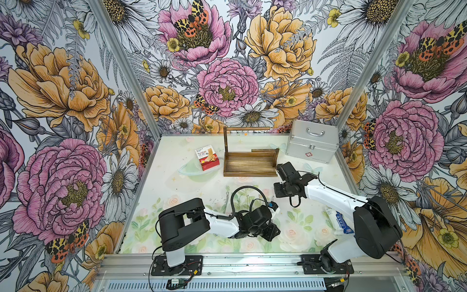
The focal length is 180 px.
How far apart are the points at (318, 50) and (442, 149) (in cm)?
61.1
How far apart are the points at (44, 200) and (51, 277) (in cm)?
23.8
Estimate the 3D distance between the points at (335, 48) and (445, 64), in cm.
39.9
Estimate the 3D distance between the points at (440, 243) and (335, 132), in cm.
59.7
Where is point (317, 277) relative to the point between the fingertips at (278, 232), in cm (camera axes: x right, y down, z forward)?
13.5, 13.8, -8.7
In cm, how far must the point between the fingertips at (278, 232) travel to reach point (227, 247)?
23.4
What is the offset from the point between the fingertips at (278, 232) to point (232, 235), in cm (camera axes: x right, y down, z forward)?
-19.8, -7.4, -19.2
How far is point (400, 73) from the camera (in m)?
0.77
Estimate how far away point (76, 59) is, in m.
0.65
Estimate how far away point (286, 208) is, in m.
0.93
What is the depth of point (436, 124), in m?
0.63
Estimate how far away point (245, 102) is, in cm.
108.8
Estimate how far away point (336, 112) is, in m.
1.16
